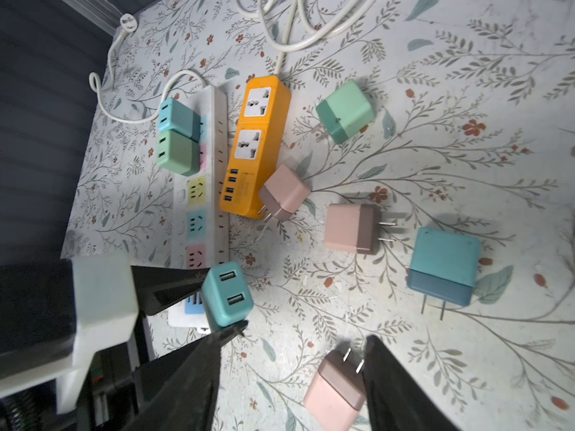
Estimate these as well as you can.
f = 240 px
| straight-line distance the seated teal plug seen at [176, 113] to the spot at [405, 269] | 0.31 m |
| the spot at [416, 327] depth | 0.20 m |
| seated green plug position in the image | [176, 153] |
